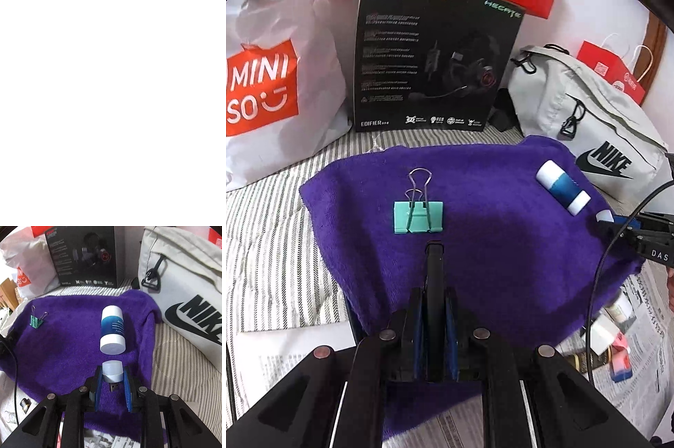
Distance of the teal binder clip near (418,217) from the lens? No need to be exact. Use a full sentence. Looking through the camera, the teal binder clip near (418,217) is about 18cm away.
the purple towel near (470,241) or the grey Nike bag near (591,114) nearer to camera
Use a full sentence. Of the grey Nike bag near (591,114) and the purple towel near (470,241), the one nearer the lens is the purple towel.
The small white USB light near (604,216) or the spot at pixel (353,296): which one is nearer the camera? Use a full sentence. Between the spot at pixel (353,296) and the small white USB light near (604,216), the nearer to the camera turns out to be the spot at pixel (353,296).
Which is at less depth: the black headset box near (432,65) or the spot at pixel (522,357)? Use a full sentence. In the depth comparison of the black headset box near (432,65) and the spot at pixel (522,357), the closer one is the spot at pixel (522,357).
